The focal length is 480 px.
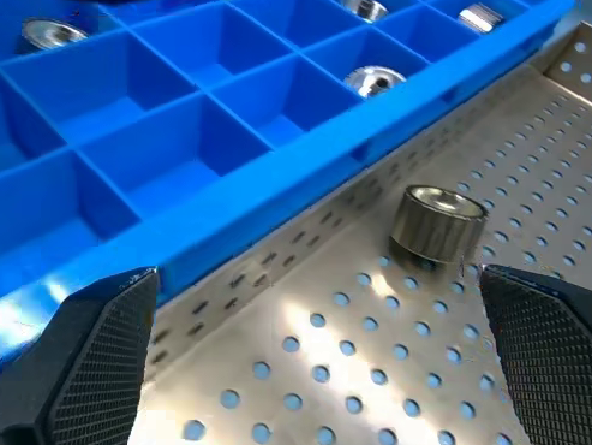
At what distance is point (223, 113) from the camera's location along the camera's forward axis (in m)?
0.192

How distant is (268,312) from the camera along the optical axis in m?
0.184

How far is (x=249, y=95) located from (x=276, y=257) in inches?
3.43

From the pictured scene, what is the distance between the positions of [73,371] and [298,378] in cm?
12.0

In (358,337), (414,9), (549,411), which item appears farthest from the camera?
(414,9)

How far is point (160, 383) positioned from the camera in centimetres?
15.5

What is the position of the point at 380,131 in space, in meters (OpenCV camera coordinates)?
(0.031, -0.034, 0.180)

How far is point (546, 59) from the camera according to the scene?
1.092 feet

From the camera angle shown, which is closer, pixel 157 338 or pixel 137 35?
pixel 157 338

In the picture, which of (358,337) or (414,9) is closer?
(358,337)

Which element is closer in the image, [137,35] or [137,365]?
[137,365]

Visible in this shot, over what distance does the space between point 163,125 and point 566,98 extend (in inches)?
11.84

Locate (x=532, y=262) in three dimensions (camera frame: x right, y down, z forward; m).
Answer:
(0.116, 0.020, 0.240)

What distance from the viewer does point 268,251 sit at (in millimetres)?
161

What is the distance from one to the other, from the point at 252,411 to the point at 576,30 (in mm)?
334

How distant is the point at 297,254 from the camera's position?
0.189m

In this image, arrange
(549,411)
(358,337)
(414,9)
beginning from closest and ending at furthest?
(549,411) → (358,337) → (414,9)

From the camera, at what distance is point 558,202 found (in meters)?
0.275

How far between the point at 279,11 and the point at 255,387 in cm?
20.9

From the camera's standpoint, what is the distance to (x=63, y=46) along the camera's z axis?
0.192 m

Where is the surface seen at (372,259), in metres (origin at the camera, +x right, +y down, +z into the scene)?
(0.034, 0.016, 0.215)

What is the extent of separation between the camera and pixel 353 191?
19.3 cm

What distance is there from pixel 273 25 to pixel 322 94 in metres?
0.076
